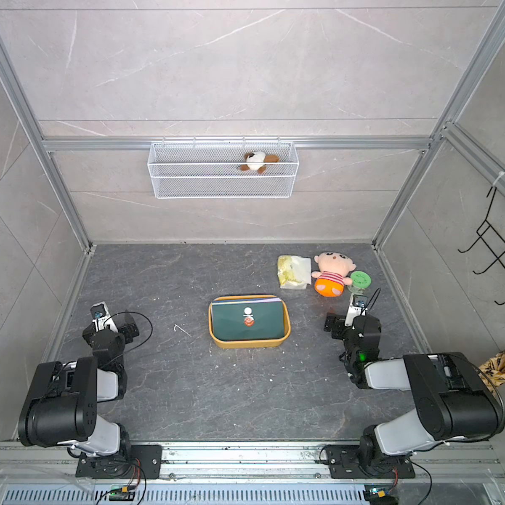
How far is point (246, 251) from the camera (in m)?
1.201
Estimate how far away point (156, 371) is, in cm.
89.8
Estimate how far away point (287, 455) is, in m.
0.763
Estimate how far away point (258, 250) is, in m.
1.207
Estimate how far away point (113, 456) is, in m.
0.637
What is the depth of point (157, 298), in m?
1.064
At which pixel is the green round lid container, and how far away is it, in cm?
(361, 280), 104.9 cm
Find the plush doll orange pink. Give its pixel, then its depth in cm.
(331, 279), 104.3 cm
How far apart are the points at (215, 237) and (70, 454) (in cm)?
84.6
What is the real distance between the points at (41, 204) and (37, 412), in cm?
73.0
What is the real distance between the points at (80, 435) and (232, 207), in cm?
87.8
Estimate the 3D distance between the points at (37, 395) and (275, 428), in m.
0.588
